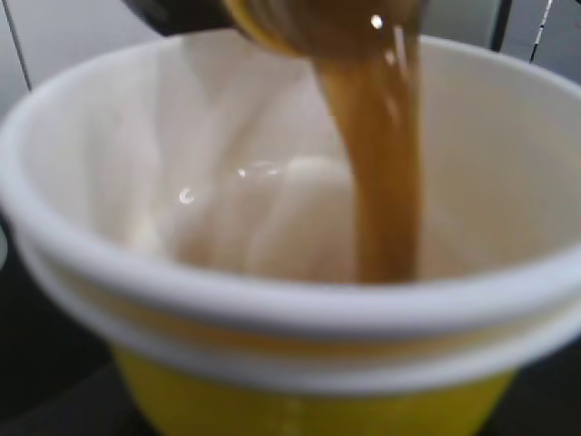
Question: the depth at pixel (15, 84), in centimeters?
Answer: 39.2

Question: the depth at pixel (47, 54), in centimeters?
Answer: 40.8

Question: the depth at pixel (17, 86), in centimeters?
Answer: 39.4

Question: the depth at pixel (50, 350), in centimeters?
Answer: 23.7

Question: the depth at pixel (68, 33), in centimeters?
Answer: 41.6

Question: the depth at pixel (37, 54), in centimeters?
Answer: 40.1

